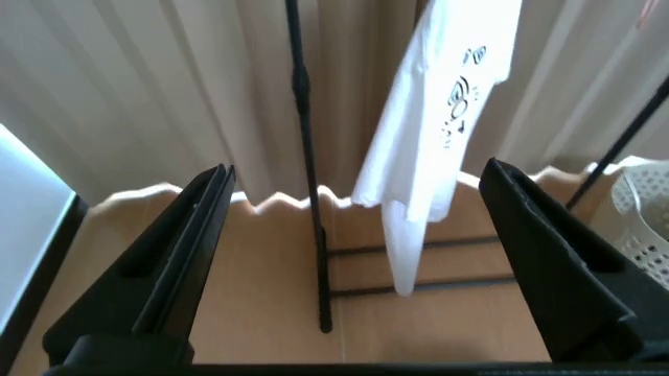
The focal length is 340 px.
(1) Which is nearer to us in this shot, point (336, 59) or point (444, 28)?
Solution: Point (444, 28), it seems.
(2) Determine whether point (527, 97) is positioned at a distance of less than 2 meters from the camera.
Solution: yes
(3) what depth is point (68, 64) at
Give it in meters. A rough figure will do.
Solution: Depth: 1.01 meters.
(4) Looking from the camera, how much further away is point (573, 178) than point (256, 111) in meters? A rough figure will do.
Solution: Looks like 0.35 meters.
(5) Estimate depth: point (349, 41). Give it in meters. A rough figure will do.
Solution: It's 1.00 meters away.
